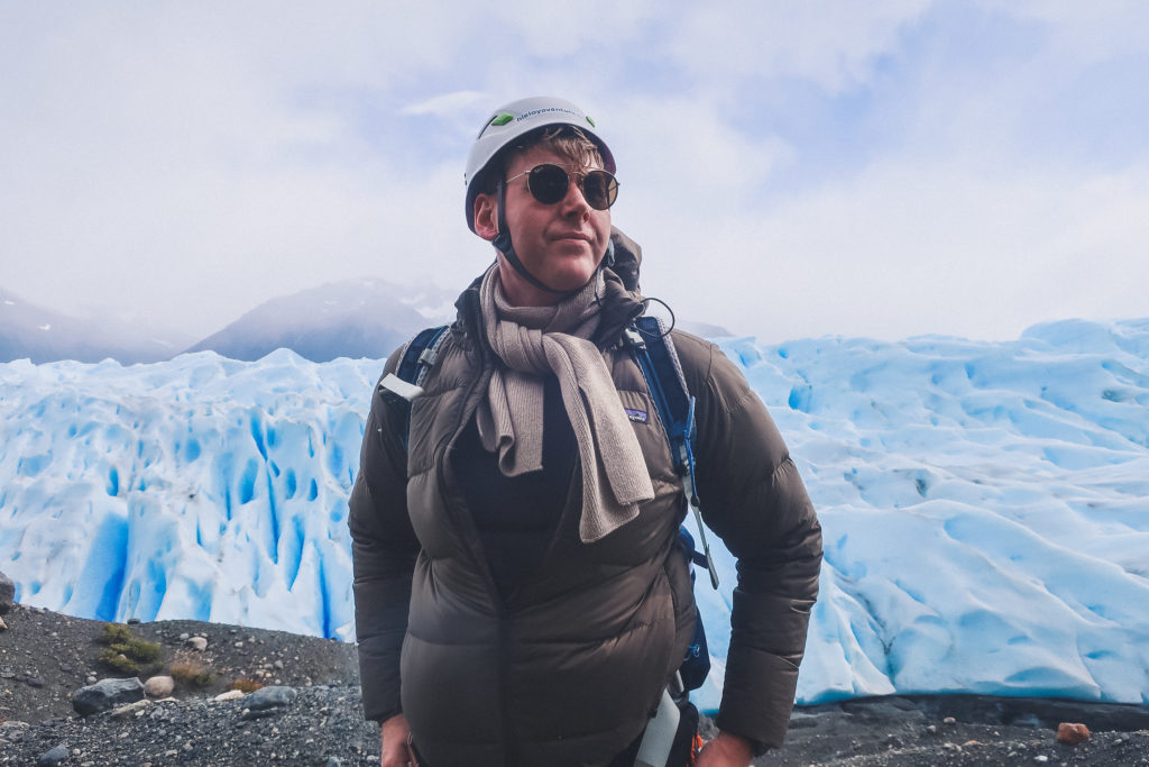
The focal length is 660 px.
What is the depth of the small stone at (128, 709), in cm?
478.7
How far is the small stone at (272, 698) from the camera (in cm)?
496.9
